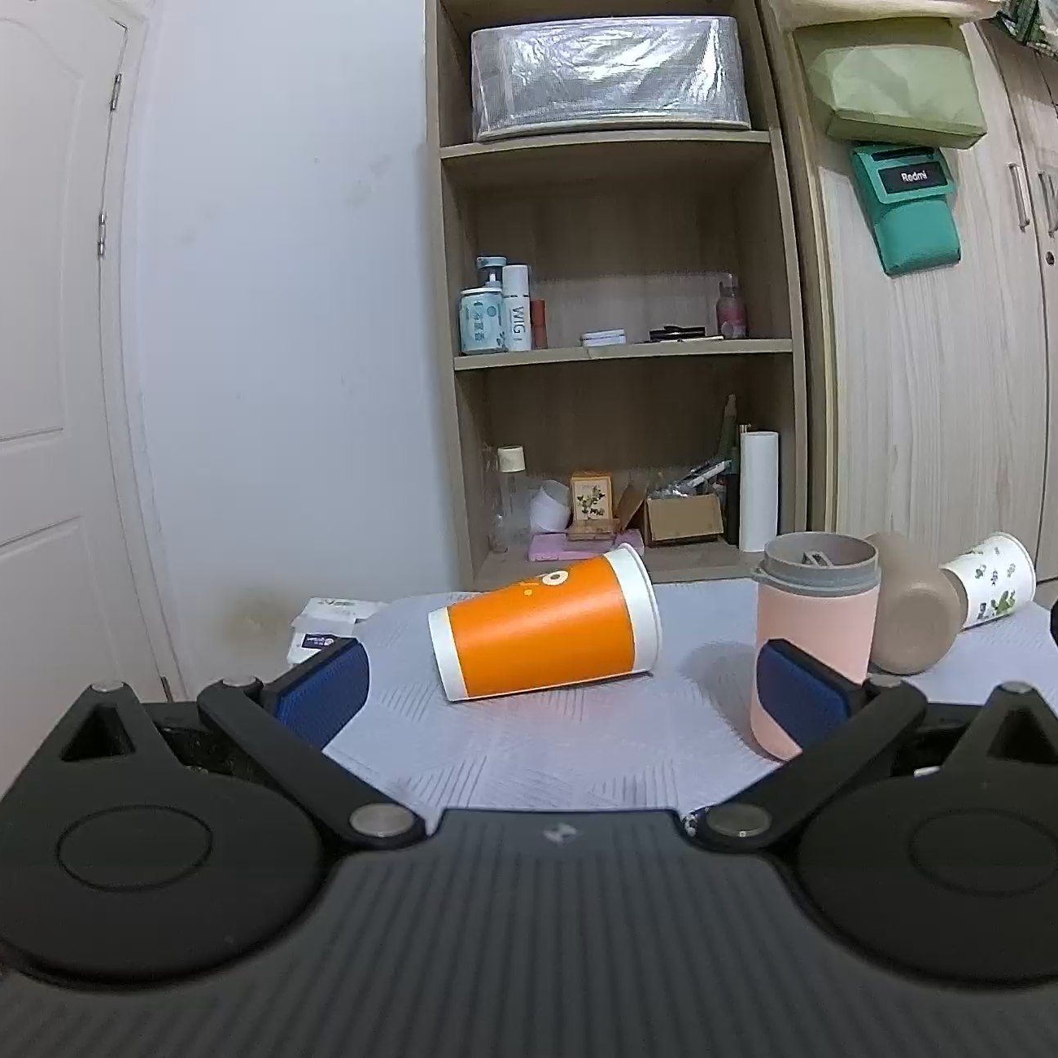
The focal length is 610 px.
If a flashlight at the orange paper cup near (587, 622) were aimed straight at the white patterned paper cup near (998, 574), which way across the photo would its beam point, left or right?
Answer: Right.
After releasing the orange paper cup near (587, 622), which way in the camera image should the wrist move to get to the white patterned paper cup near (998, 574), right or left?
Answer: Right.
